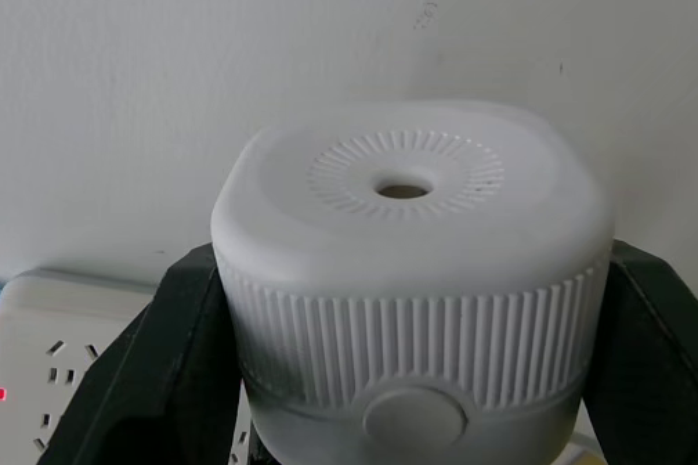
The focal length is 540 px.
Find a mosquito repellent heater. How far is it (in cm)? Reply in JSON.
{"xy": [413, 274], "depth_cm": 6.2}
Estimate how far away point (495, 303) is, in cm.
6.3
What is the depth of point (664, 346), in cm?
6.4
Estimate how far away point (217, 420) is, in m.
0.07
